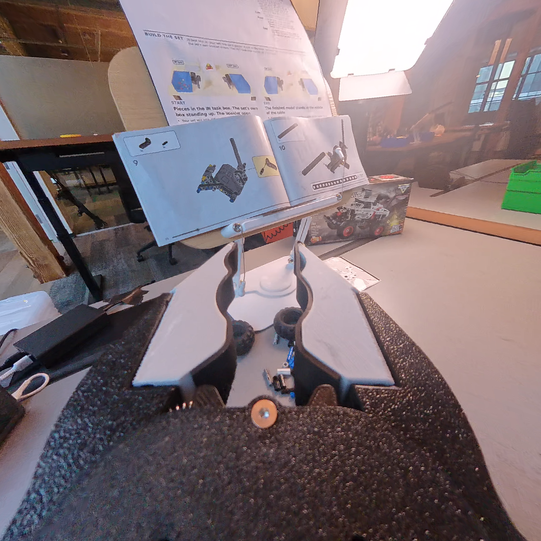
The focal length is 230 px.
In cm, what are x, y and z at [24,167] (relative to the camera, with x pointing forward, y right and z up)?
(116.1, -125.7, 52.5)

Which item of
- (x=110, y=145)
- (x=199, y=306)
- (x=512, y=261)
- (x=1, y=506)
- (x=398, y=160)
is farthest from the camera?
(x=110, y=145)

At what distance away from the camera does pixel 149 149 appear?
25.4cm

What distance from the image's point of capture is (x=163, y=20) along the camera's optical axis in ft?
0.89

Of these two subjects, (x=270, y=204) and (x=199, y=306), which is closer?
(x=199, y=306)

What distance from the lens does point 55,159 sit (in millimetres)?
1195

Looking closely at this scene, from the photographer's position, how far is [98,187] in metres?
3.67

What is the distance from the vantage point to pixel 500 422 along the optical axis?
0.731 feet

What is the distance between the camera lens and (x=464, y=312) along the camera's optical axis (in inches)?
13.89

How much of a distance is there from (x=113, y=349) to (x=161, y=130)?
0.27 meters

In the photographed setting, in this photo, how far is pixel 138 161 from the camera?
25.1 cm

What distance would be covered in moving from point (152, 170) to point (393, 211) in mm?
556

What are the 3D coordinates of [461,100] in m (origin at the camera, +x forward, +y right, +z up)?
(2.511, 2.112, 1.884)

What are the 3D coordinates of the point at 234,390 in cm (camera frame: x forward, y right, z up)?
(27.4, -4.3, -14.5)

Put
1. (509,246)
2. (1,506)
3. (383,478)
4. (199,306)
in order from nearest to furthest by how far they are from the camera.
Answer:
(383,478), (199,306), (1,506), (509,246)

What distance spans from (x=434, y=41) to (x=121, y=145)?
2.282ft

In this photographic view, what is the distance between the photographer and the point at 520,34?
115.43 inches

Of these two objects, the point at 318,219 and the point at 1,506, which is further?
the point at 318,219

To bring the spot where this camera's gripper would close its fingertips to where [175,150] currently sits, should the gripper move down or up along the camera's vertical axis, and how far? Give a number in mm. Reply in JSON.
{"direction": "up", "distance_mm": 125}

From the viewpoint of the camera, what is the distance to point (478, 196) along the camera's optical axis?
29.18 inches

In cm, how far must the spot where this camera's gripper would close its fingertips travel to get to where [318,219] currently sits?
45.0

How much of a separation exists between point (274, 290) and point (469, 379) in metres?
0.29

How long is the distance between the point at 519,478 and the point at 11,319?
4.380 feet

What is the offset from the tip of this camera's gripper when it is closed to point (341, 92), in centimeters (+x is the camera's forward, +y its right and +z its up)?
(42.2, 17.9, 43.6)

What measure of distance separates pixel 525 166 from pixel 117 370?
3.283 feet

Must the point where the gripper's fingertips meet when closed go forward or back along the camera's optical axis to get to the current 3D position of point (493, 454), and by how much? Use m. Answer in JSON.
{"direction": "forward", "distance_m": 0.050}

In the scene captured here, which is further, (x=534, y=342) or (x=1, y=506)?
(x=534, y=342)
